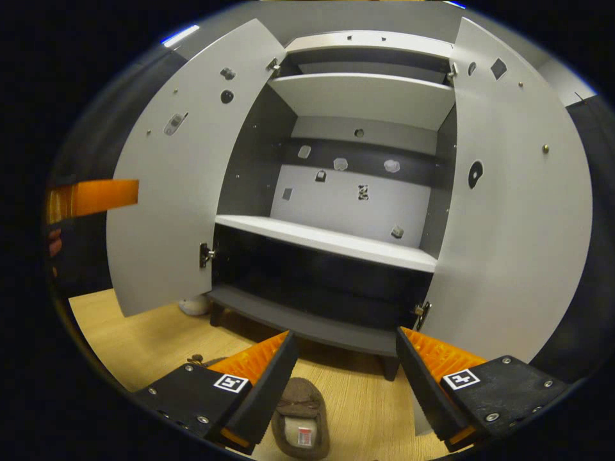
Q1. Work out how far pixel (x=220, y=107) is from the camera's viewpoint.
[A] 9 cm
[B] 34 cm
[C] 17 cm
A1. [B]

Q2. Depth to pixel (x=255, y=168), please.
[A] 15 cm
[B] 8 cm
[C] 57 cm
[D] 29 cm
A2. [C]

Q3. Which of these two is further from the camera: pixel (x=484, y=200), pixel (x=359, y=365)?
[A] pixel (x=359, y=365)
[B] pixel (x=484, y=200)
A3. [A]

